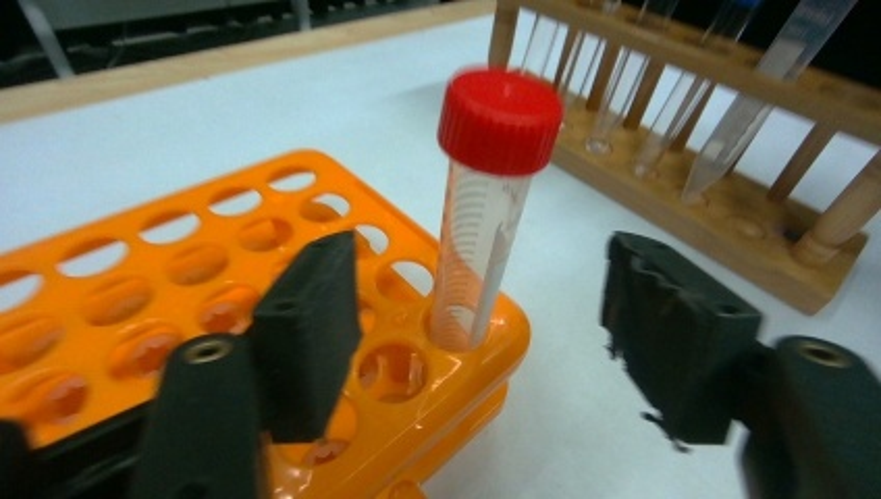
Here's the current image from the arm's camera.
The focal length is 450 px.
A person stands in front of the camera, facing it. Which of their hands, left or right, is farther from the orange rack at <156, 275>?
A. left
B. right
A. left
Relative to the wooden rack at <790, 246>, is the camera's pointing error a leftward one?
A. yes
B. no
A. yes
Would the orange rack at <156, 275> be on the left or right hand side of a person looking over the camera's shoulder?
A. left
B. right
A. left
